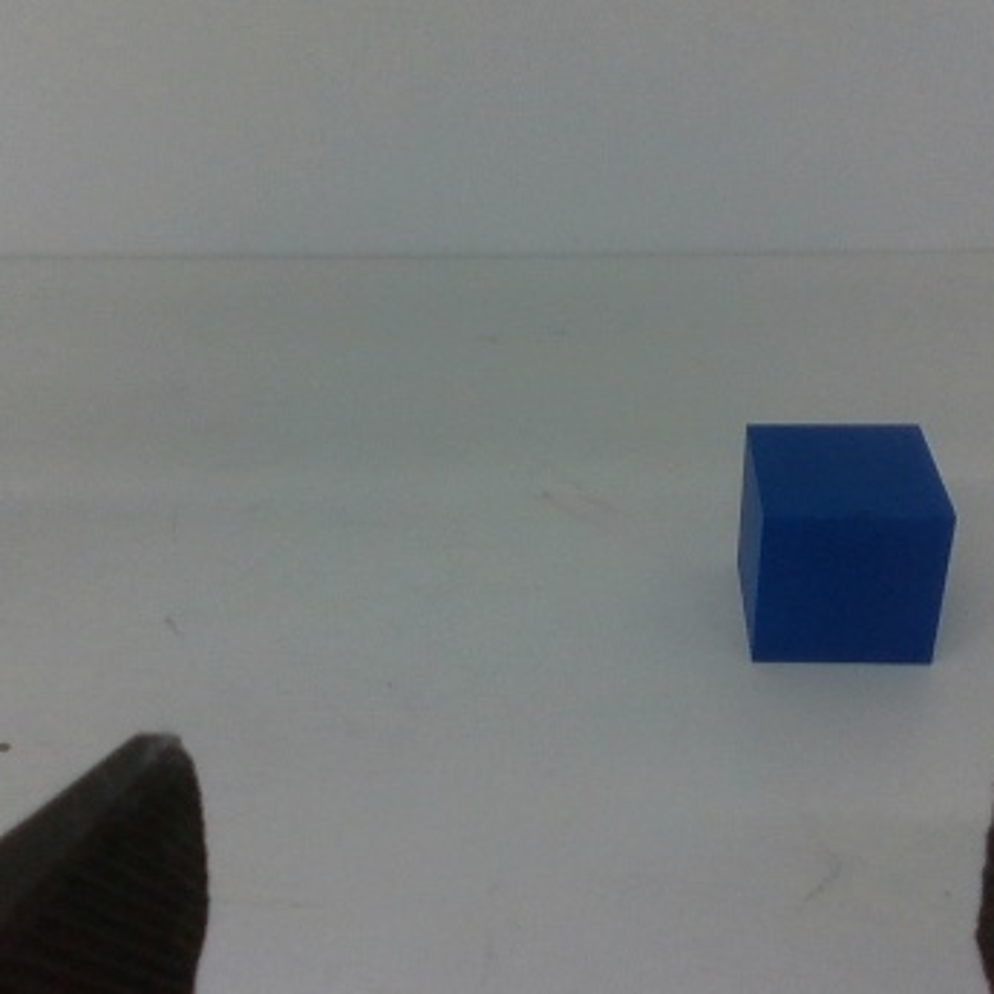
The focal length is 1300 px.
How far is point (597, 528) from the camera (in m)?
0.436
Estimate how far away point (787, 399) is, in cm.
51.1
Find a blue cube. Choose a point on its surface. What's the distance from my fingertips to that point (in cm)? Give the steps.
Where the fingertips would meet: pixel (603, 819), depth ≈ 11.9 cm
Blue cube: pixel (848, 508), depth ≈ 35.3 cm
Forward = object depth - fingertip depth = 35.3 - 11.9 = 23.4 cm
Right of the fingertips ≈ 7.9 cm
Down from the fingertips ≈ -2.2 cm
Total distance = √(forward² + right² + down²) = √(23.4² + 7.9² + (-2.2)²) = 24.8 cm
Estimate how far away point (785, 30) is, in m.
0.575
